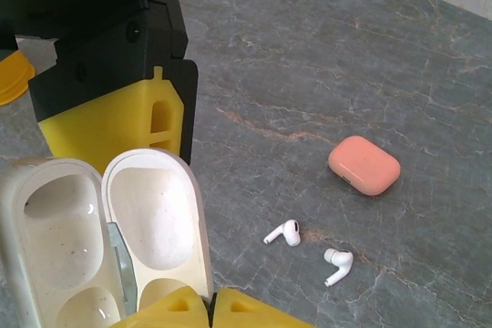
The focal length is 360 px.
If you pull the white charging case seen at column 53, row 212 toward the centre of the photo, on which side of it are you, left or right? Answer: Right
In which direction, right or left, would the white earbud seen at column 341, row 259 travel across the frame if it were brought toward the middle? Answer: Left
